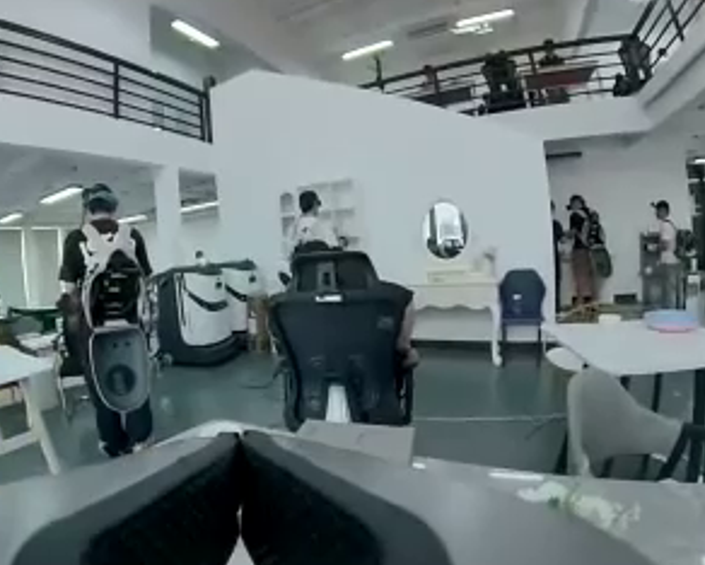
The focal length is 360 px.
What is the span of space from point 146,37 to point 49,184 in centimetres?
262.0

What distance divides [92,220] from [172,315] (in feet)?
6.832

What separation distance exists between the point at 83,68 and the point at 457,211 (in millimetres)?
4392

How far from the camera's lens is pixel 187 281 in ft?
11.500

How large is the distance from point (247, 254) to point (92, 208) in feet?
9.517

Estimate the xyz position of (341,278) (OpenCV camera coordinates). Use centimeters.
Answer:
(-3.8, -1.3, 134.8)

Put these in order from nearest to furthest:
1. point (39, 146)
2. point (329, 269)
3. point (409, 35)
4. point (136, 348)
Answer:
point (329, 269), point (136, 348), point (39, 146), point (409, 35)

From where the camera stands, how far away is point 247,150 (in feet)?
14.642

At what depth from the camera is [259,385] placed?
323.3cm

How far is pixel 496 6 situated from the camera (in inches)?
260.56

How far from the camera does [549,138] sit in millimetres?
4800

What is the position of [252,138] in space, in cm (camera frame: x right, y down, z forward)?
(-124.6, -189.7, 442.9)

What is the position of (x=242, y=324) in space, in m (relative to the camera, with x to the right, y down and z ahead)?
(-1.281, 0.520, 4.191)

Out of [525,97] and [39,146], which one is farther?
[525,97]

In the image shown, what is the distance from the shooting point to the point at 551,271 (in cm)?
363.3

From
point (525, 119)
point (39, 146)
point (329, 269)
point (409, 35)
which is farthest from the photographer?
point (409, 35)

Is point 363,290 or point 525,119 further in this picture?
point 525,119

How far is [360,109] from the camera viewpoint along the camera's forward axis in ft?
13.190

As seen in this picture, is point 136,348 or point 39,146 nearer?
point 136,348

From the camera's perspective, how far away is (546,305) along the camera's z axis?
11.952 feet

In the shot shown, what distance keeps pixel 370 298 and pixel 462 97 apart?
5.221 metres

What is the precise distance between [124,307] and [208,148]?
3487mm

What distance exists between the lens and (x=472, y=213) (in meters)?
3.850
